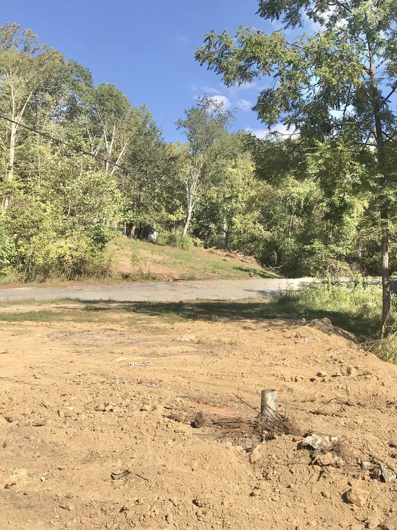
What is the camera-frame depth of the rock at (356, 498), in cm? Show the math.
Edge pixels: (342, 494), (366, 501)
True size across the view ≈ 17.3 cm
Size in the image = sqrt((366 - 342)^2 + (501 - 494)^2) = 25 px
Focal length ≈ 570 px
Depth = focal length * true size / size in the image = 570 * 17.3 / 25 = 394.4 cm
